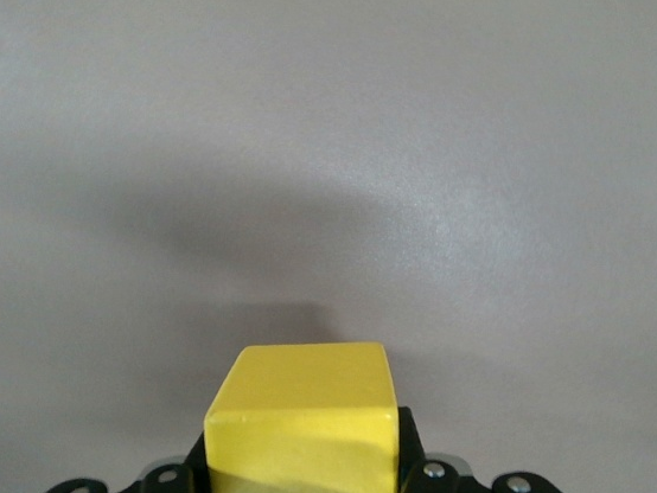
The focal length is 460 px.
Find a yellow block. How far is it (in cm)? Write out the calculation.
Pixel: (301, 421)
Endpoints: (205, 443), (397, 443)
Apparent size = 397 - 205 = 192 px
Physical size ~ 4.9 cm
Depth = focal length * physical size / apparent size = 460 * 4.9 / 192 = 11.7 cm
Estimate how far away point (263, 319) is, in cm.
20.9
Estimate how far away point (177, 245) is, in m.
0.204
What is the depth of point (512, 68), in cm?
19.9
